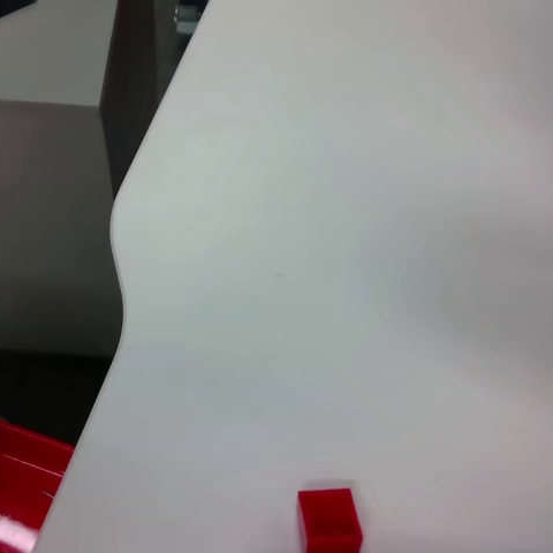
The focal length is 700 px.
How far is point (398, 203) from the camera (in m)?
0.26
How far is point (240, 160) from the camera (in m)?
0.28
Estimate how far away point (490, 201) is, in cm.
26.4
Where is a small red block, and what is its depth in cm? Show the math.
Pixel: (332, 530)
Endpoints: (303, 523), (357, 520)
Apparent size = √((357 − 303)² + (523 − 520)²) = 54 px
True size ≈ 1.5 cm
Distance = focal length × true size / apparent size = 700 × 1.5 / 54 = 19.4 cm
